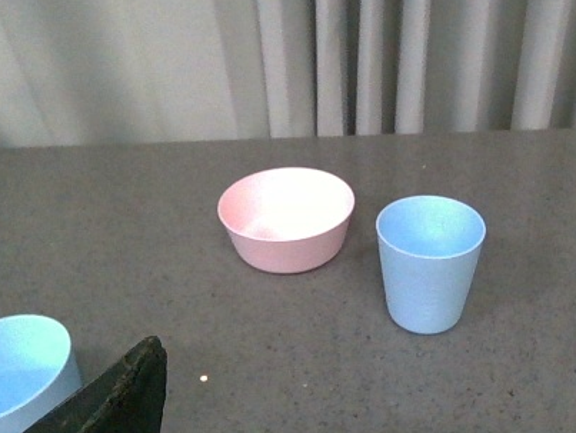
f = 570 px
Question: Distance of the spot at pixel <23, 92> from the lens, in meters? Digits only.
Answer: 0.737

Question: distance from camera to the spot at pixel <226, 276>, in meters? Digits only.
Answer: 0.501

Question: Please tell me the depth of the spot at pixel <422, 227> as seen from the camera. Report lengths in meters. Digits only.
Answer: 0.437

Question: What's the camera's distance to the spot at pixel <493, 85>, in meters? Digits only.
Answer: 0.701

